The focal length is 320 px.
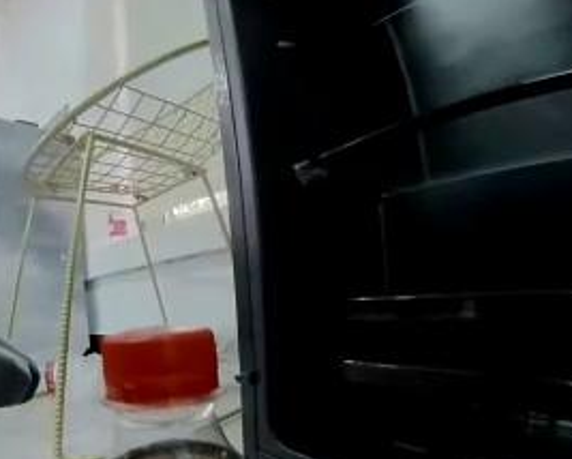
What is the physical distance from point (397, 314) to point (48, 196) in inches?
25.97

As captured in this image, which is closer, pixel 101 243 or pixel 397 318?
pixel 397 318

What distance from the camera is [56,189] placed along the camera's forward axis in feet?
1.839

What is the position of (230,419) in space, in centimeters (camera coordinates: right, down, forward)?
(-7.1, 27.2, 41.5)

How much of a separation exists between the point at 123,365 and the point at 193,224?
0.795m

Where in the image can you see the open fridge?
(538, 230)

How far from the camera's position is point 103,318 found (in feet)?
3.084

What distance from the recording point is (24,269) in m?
0.767

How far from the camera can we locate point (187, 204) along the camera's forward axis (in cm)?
87.6

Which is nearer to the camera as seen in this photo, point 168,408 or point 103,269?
point 168,408

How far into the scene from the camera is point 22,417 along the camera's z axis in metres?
0.364

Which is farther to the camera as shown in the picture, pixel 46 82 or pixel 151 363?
pixel 46 82

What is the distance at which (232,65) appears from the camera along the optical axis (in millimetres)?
263

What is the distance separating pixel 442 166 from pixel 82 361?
68.3 cm

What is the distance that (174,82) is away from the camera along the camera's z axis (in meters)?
1.156

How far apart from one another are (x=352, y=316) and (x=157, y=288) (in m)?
0.706

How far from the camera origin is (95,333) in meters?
0.945

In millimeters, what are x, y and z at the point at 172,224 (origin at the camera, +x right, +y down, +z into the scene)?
(-304, -24, 874)
